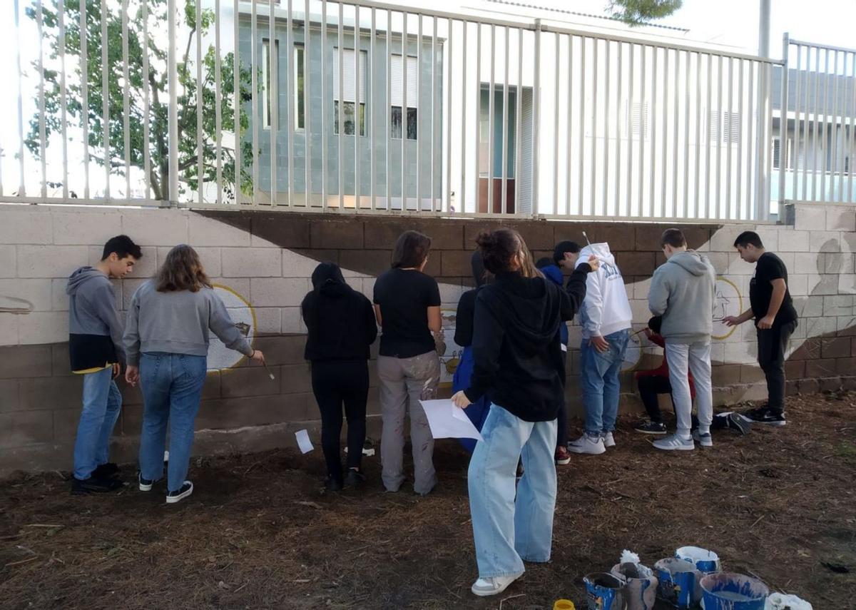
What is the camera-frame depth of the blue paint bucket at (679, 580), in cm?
297.7
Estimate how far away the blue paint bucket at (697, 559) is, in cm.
320.3
